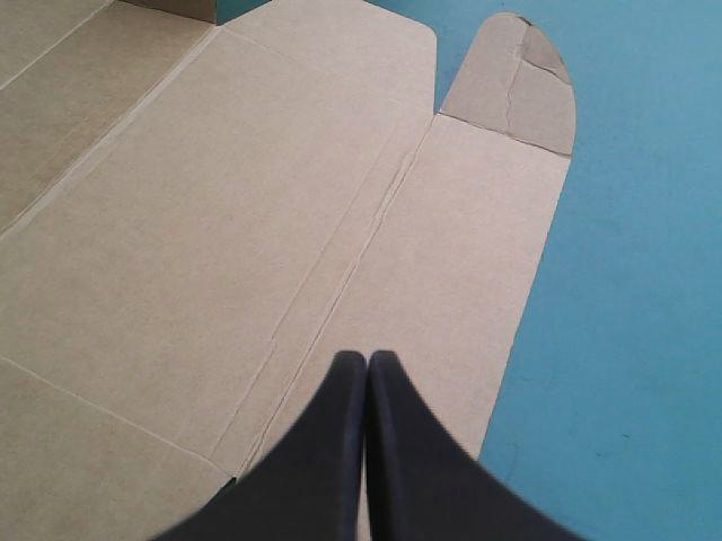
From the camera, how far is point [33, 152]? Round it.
35 centimetres

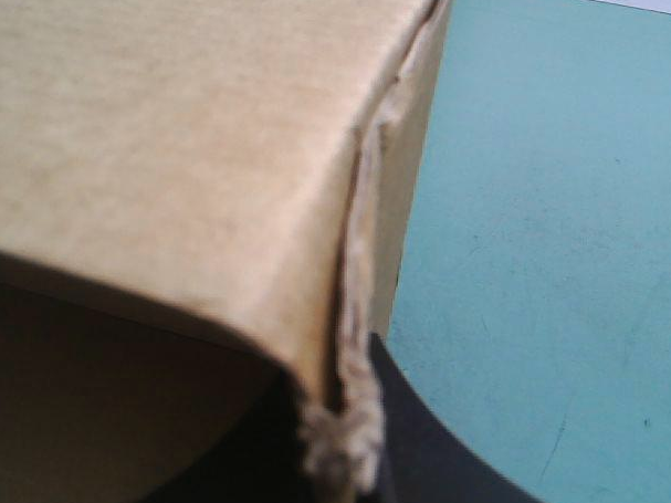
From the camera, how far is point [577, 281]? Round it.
28 centimetres

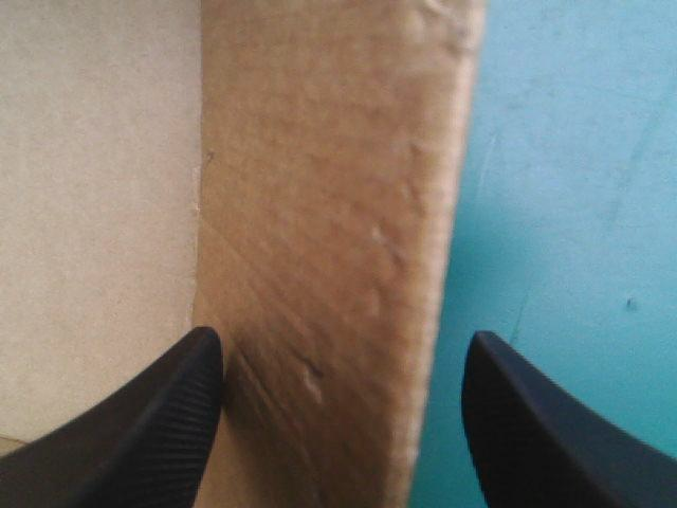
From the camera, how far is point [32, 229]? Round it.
18 centimetres

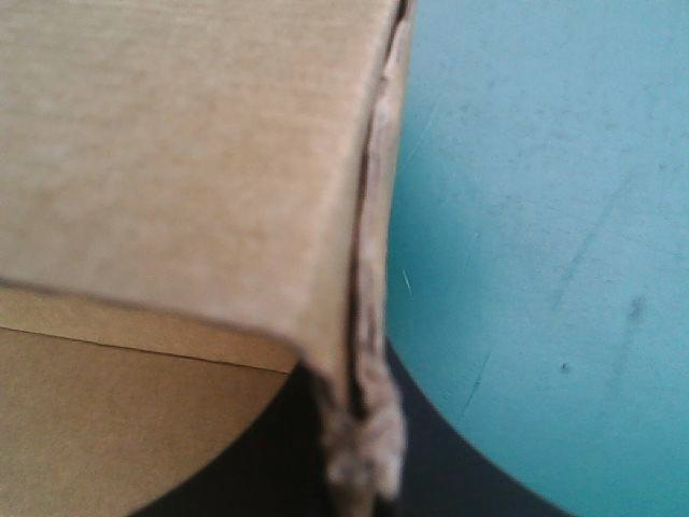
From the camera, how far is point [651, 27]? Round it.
21 centimetres

